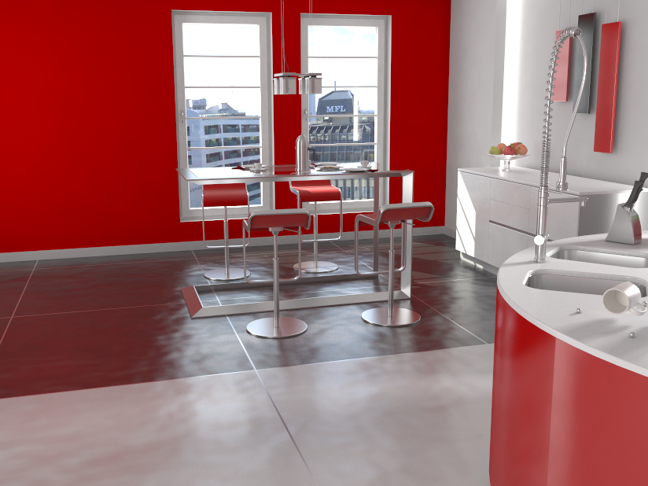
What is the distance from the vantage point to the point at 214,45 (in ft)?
23.0

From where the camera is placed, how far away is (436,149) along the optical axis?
7.81 metres

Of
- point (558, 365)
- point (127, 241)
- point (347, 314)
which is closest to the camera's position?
point (558, 365)

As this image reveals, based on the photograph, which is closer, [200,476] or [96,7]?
[200,476]

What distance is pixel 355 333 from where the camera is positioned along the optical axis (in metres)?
4.67

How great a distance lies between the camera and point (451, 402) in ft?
11.9

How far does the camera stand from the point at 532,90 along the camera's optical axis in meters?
6.55

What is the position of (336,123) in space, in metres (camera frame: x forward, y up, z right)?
(7.54, 1.29, 0.14)

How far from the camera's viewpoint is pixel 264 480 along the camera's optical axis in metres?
2.90

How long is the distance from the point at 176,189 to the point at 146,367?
3.27 m

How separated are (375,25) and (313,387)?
4.82 m

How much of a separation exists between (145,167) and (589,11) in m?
4.30

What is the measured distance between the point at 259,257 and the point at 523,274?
14.5ft

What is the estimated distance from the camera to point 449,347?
14.5ft

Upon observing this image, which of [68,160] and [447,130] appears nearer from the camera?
[68,160]

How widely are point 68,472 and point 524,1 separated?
5.71m

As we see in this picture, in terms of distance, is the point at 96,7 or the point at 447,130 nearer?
the point at 96,7

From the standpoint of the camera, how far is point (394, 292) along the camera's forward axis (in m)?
5.49

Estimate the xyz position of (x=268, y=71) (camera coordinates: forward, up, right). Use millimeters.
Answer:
(7223, 1794, -579)

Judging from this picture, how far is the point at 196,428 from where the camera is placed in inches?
131

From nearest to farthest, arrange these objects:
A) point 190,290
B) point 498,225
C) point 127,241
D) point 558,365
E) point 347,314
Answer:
point 558,365 → point 347,314 → point 190,290 → point 498,225 → point 127,241

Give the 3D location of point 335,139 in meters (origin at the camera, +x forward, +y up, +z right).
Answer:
(7.58, 1.13, 0.12)

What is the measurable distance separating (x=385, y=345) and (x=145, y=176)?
3569mm
